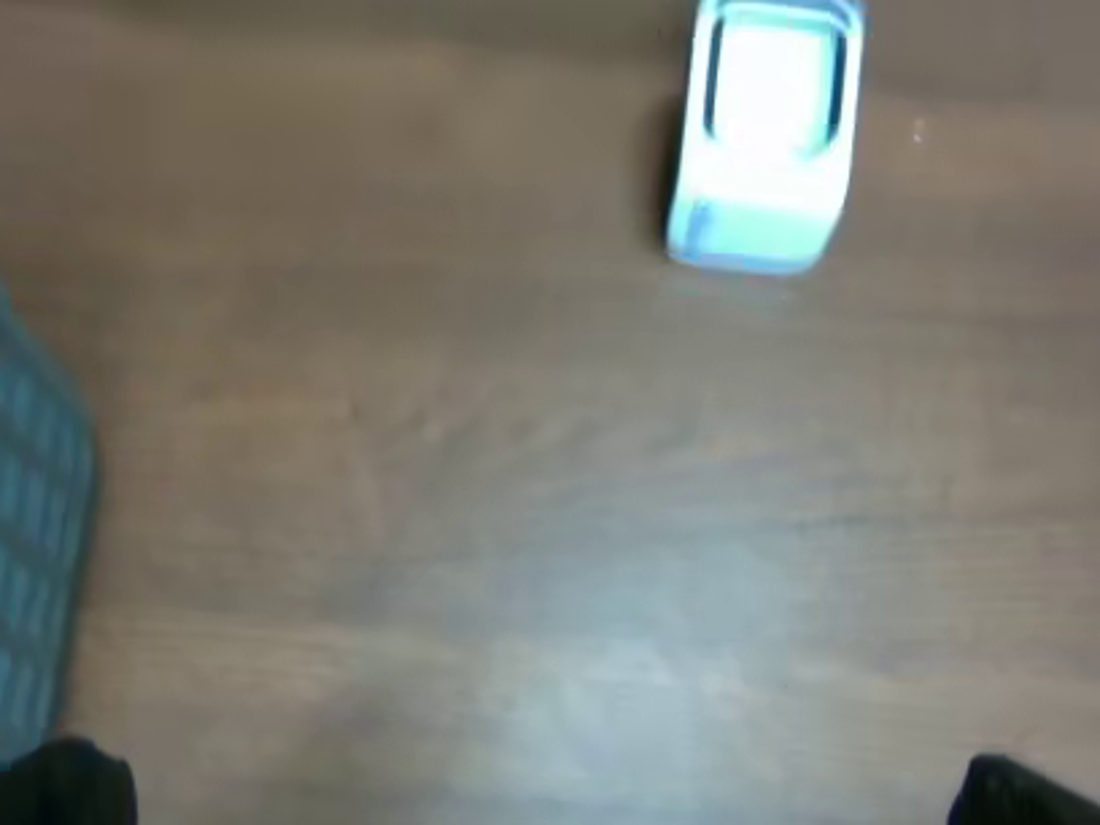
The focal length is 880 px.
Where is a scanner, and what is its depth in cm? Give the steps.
Position in the image: (764, 136)
Edge pixels: (682, 120), (854, 140)
Size in the image = sqrt((854 - 682)**2 + (140 - 120)**2) = 173 px
True size ~ 9.5 cm
Distance from the camera = focal length * true size / size in the image = 880 * 9.5 / 173 = 48.3 cm
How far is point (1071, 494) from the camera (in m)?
0.491
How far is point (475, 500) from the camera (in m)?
0.472
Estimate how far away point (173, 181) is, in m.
0.542
